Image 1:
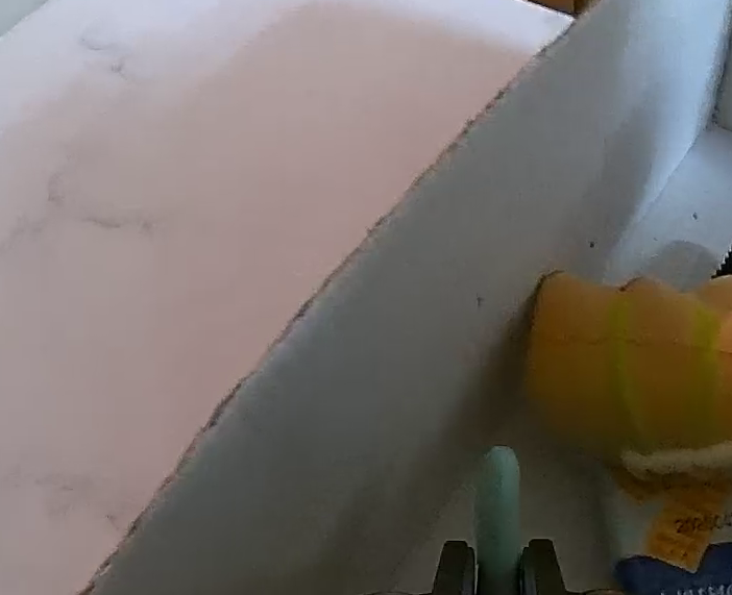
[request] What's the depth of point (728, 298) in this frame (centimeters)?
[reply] About 16.2 cm from the camera.
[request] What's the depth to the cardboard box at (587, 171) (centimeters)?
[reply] Approximately 18.7 cm.
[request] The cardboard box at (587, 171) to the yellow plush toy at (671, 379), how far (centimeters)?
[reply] 5.8 cm
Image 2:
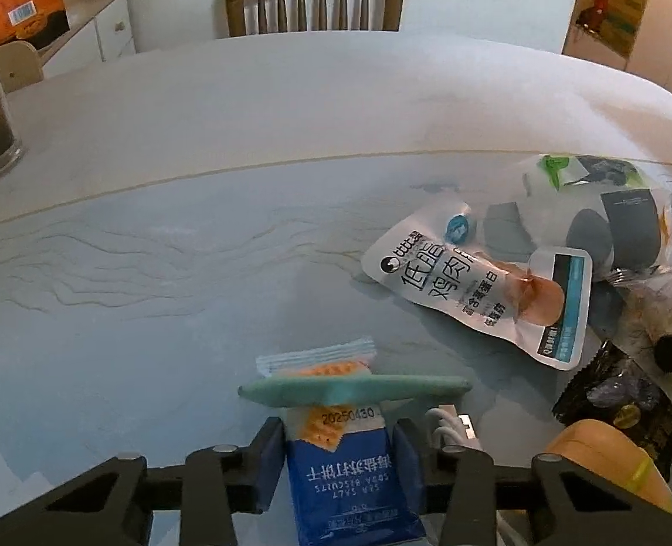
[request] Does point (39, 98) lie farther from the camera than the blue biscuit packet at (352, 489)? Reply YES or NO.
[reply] YES
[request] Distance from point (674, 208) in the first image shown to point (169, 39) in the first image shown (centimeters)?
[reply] 24.5 cm or so.
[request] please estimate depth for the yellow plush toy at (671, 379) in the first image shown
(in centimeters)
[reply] Roughly 15.9 cm from the viewpoint.
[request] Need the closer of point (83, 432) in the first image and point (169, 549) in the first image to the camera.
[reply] It looks like point (169, 549) in the first image is nearer.
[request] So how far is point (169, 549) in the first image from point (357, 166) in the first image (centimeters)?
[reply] Around 19.8 cm.
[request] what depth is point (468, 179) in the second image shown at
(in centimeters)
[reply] I'd estimate 29.4 cm.
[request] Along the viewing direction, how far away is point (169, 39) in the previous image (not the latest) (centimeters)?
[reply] The depth is 35.5 cm.
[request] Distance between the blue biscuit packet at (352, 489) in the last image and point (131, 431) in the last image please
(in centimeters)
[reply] roughly 10.1 cm
